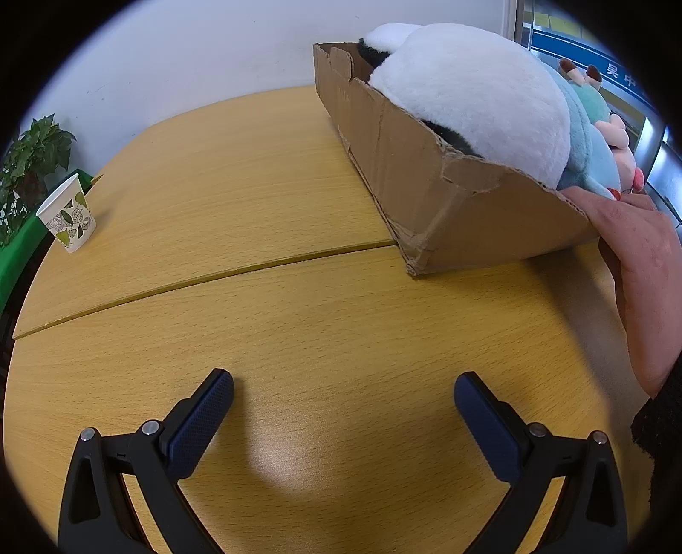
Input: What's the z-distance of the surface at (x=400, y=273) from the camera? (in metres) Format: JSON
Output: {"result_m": 0.15}
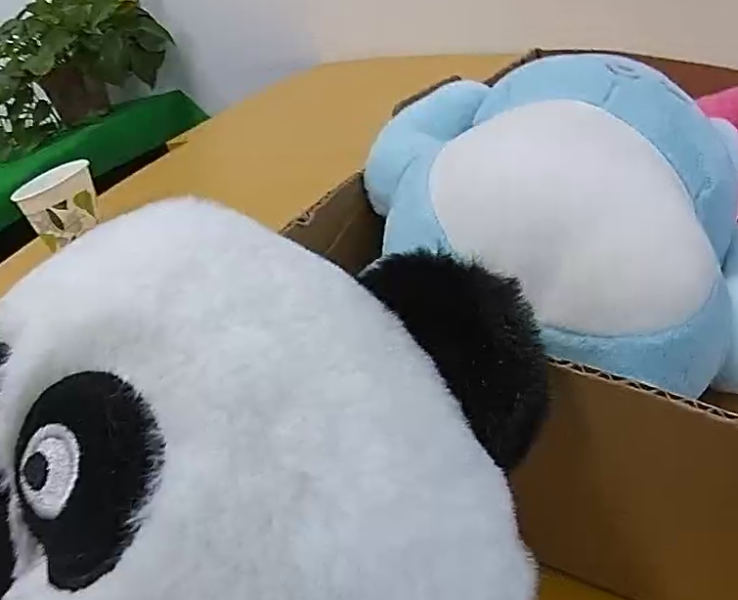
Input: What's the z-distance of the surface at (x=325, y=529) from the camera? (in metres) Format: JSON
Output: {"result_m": 0.08}
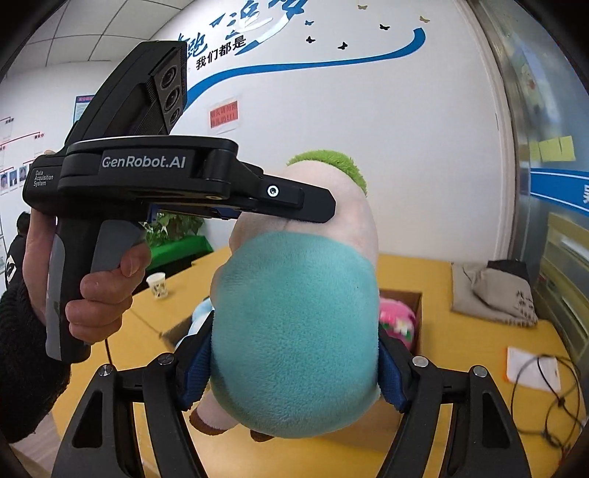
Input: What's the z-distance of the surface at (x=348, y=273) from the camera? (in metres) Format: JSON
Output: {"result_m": 0.10}
